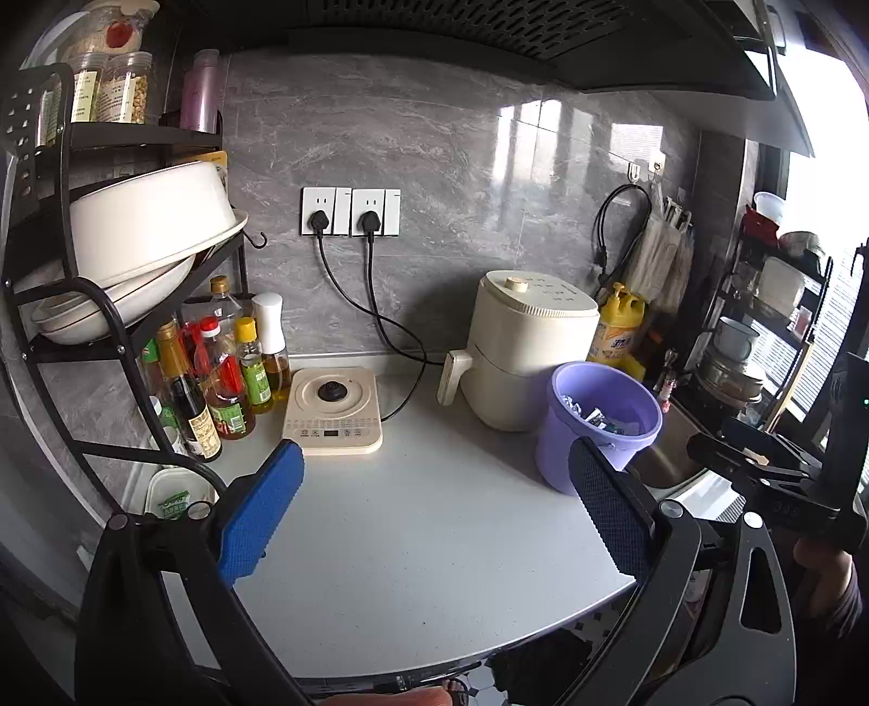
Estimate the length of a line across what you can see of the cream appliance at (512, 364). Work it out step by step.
Physical span: about 31.1 cm
Edges: (486, 424), (552, 276)
Apparent span = sqrt((552 - 486)^2 + (424 - 276)^2) = 162 px
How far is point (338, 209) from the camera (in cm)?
52.6
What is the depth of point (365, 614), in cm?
29.6
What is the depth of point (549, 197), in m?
0.623
